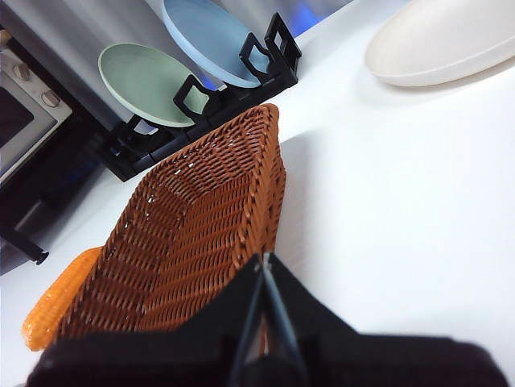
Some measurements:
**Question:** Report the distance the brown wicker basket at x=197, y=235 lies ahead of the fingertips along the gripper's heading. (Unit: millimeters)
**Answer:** Roughly 229 mm.

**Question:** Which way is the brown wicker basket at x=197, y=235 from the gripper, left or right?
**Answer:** Left.

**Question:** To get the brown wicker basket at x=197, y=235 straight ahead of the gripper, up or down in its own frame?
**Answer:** Down.

